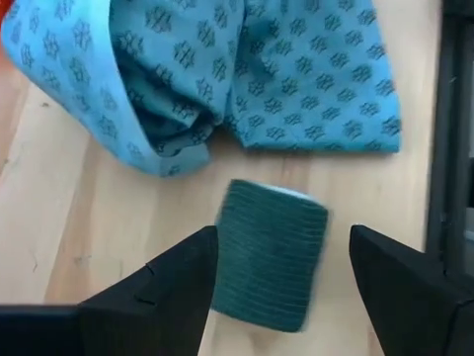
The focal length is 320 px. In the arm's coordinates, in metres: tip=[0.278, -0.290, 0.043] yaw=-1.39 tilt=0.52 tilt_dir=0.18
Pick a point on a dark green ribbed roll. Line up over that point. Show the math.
Dark green ribbed roll: pixel (269, 251)
Where the gripper would land: (279, 237)
Gap right in the picture ≈ -0.005 m
Gap up in the picture ≈ -0.006 m
Picture right, in the arm's axes = (cos(yaw), sin(yaw)) = (cos(-1.39), sin(-1.39)) = (0.180, -0.984)
Picture up, in the arm's axes = (-sin(yaw), cos(yaw)) = (0.984, 0.180)
Move = gap right × picture right + gap up × picture up = -0.005 × (0.180, -0.984) + (-0.006) × (0.984, 0.180) = (-0.007, 0.004) m
New position = tip + move = (0.278, -0.290) + (-0.007, 0.004) = (0.271, -0.286) m
Length of the move = √((-0.007)² + 0.004²) = 0.008 m
Lined up before moving (within 0.02 m)? 0.008 < 0.02, so yes
